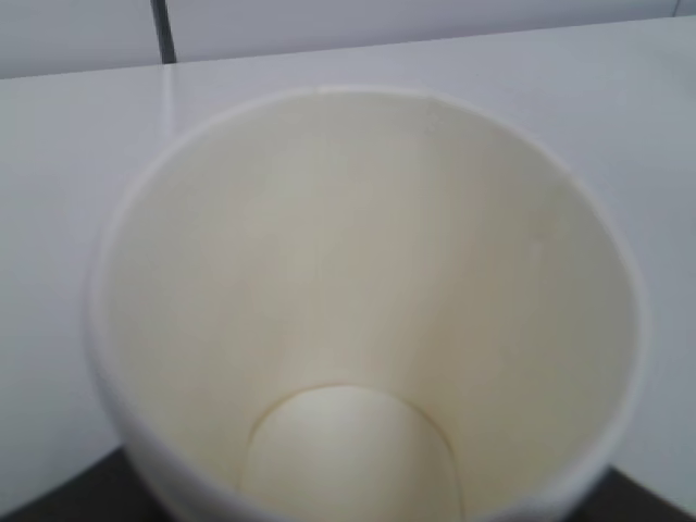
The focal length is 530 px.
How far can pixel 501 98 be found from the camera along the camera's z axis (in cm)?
28.5

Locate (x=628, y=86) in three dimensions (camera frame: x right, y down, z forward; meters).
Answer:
(0.156, -0.087, 0.300)

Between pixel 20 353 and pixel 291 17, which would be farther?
pixel 291 17

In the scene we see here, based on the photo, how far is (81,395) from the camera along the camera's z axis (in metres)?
0.138

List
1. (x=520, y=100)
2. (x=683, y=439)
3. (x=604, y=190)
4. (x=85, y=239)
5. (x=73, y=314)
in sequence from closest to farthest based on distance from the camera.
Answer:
(x=683, y=439), (x=73, y=314), (x=85, y=239), (x=604, y=190), (x=520, y=100)

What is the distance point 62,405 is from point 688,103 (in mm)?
314

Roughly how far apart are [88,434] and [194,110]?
0.579 ft

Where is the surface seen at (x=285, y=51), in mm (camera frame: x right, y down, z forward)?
(-39, -120, 336)

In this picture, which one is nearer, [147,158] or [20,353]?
[20,353]

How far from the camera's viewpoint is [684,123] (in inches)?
10.50

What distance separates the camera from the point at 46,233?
0.188 m

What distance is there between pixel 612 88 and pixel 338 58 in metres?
0.156

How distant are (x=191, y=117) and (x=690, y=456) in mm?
232

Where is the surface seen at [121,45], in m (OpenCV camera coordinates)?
(-0.129, -0.112, 0.306)

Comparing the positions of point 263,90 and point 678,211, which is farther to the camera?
point 263,90

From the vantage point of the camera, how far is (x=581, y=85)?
30.0cm

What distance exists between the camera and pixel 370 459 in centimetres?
13.6

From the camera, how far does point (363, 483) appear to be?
13.2 cm

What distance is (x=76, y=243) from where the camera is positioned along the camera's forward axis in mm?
184

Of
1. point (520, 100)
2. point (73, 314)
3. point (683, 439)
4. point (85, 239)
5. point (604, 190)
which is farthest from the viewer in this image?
point (520, 100)

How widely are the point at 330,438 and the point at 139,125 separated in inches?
7.09

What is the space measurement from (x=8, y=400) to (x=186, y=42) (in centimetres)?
23.7

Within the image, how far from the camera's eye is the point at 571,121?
0.266m
